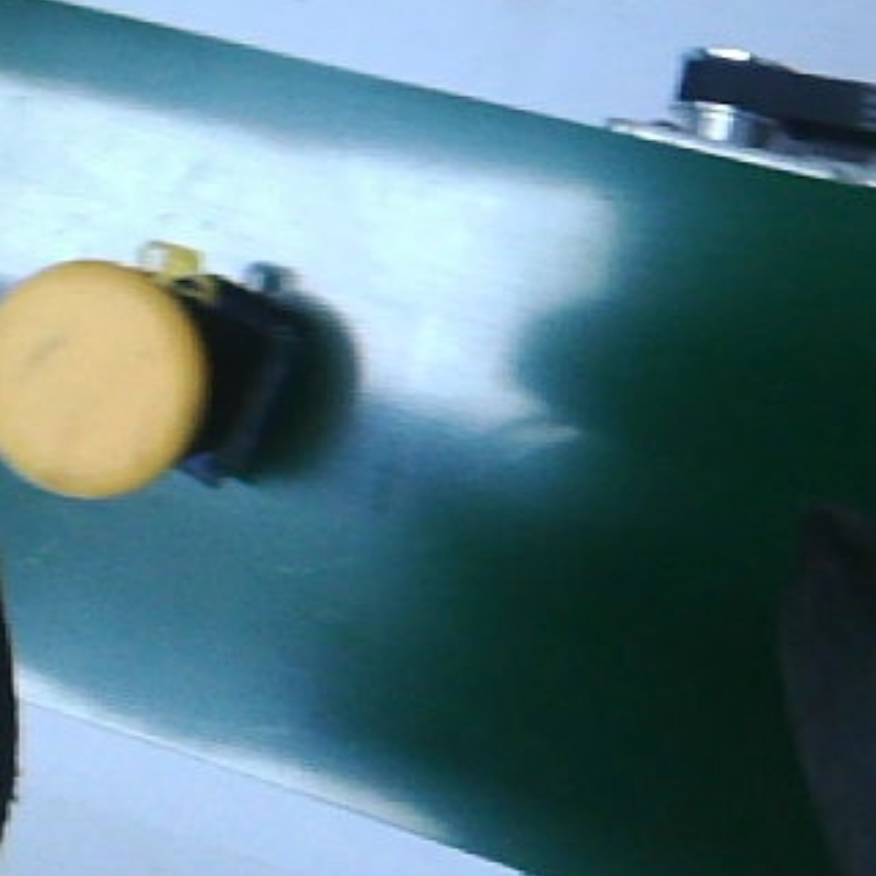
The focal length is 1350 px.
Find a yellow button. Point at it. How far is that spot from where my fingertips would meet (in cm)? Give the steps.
Where the fingertips would meet: at (417, 633), depth ≈ 11.7 cm
Yellow button: at (91, 377), depth ≈ 17.9 cm
Ahead = object depth − fingertip depth = 17.9 − 11.7 = 6.2 cm
Right of the fingertips ≈ -4.2 cm
Down from the fingertips ≈ -1.7 cm
Distance = √(ahead² + right² + down²) = √(6.2² + (-4.2)² + (-1.7)²) = 7.7 cm
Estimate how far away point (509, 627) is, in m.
0.269
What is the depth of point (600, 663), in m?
0.266
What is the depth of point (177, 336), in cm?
17.8
